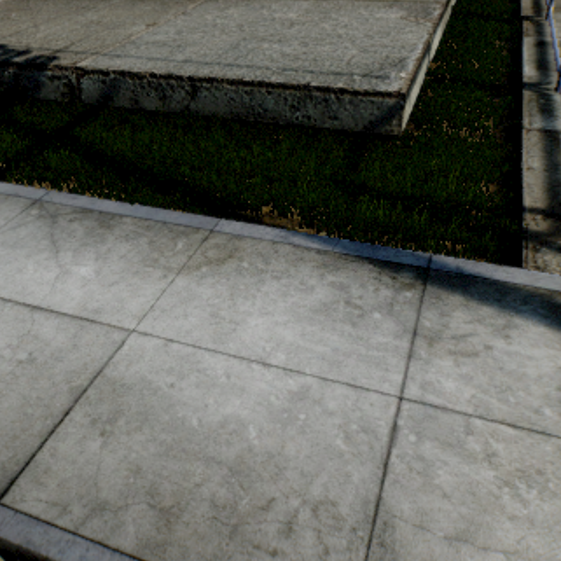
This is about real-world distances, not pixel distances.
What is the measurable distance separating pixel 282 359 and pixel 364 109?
369 centimetres

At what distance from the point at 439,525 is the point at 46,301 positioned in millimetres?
3033

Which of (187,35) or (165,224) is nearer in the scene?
(165,224)

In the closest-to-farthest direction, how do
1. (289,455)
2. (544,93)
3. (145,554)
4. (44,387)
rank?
(145,554)
(289,455)
(44,387)
(544,93)

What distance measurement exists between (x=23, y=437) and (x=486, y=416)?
2.65 m

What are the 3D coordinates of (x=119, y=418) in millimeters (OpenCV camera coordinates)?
(-953, 803, 3294)

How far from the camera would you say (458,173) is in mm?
5701

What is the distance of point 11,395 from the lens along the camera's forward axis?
11.3ft

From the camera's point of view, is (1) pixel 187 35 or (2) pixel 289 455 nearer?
(2) pixel 289 455

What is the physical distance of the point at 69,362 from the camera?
12.0ft

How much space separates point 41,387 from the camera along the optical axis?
137 inches

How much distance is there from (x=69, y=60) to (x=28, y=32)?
6.69 feet

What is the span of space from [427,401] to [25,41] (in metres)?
8.12

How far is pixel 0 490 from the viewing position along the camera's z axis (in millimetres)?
2939

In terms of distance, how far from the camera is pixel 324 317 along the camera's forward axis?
3957 millimetres

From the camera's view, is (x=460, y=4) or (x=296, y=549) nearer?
(x=296, y=549)

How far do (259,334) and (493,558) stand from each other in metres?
1.84

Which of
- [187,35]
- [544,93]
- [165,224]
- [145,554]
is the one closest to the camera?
[145,554]

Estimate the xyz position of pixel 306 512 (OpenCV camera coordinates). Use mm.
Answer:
(121, 1139, 2841)

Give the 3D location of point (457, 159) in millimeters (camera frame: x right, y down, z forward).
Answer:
(1882, -1312, 6050)

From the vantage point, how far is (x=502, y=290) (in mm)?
4147

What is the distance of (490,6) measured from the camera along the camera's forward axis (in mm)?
11319

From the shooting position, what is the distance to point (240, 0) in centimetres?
995
